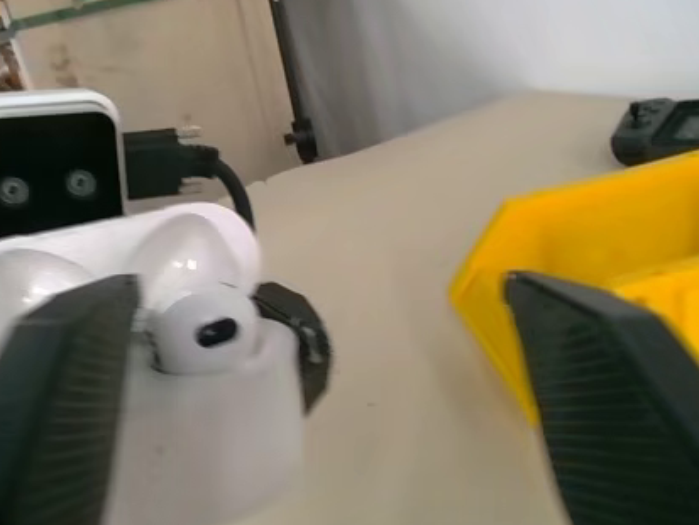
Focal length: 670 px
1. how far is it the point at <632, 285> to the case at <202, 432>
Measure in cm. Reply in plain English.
The direct distance between the point at <632, 285> and the case at <202, 432> works out to 20.6 cm.
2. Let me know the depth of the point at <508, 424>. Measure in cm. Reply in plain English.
Seen from the camera, the point at <508, 424> lies at a depth of 32.6 cm.
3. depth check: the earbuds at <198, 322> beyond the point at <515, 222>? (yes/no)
no
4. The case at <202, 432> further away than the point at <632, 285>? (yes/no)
no
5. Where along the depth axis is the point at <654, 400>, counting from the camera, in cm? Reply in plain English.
The photo places the point at <654, 400> at a depth of 6.9 cm.
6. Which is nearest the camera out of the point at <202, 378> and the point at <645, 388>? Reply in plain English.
Of the point at <202, 378> and the point at <645, 388>, nearest the camera position is the point at <645, 388>.
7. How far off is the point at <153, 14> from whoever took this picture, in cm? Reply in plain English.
From the viewpoint of this photo, the point at <153, 14> is 97.8 cm away.
